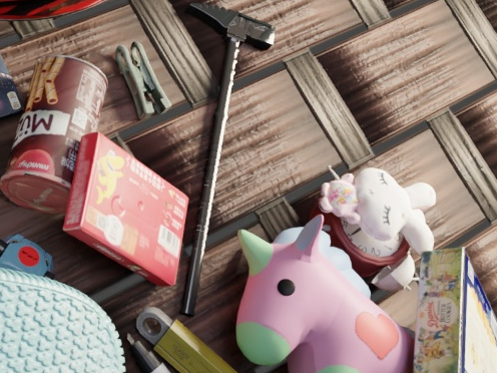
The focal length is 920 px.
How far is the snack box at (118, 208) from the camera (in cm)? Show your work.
Edges: (86, 134), (175, 284)
True span ~ 14.9 cm
Span in the image = sqrt((175 - 86)**2 + (284 - 134)**2) = 174 px
Depth = focal length * true span / span in the image = 920 * 14.9 / 174 = 78.8 cm
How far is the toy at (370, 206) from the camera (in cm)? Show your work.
Edges: (318, 202), (436, 201)
True span ~ 10.9 cm
Span in the image = sqrt((436 - 318)**2 + (202 - 201)**2) = 118 px
Depth = focal length * true span / span in the image = 920 * 10.9 / 118 = 85.0 cm
